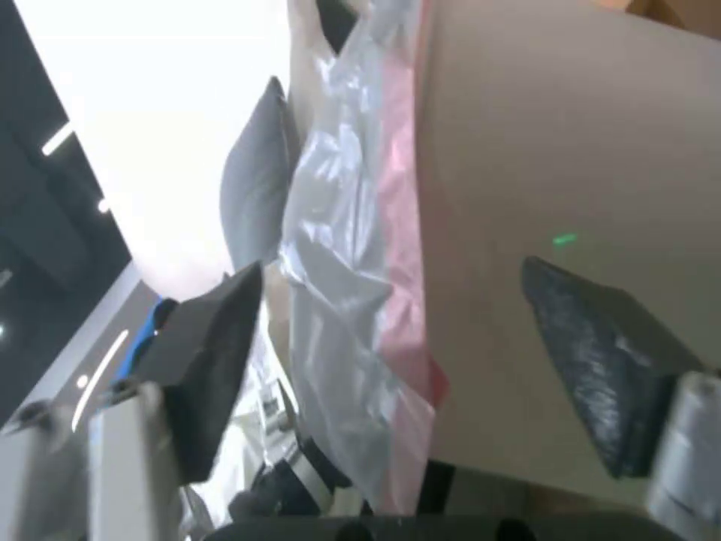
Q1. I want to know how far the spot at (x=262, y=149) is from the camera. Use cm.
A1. 78.6 centimetres

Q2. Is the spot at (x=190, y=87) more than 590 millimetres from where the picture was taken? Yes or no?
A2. yes

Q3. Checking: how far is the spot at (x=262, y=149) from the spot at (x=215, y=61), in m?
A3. 0.477 metres

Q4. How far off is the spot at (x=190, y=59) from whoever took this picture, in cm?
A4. 113.2 centimetres

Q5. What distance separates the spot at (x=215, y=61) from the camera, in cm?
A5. 109.7 centimetres

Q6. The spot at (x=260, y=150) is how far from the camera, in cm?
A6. 78.6 centimetres

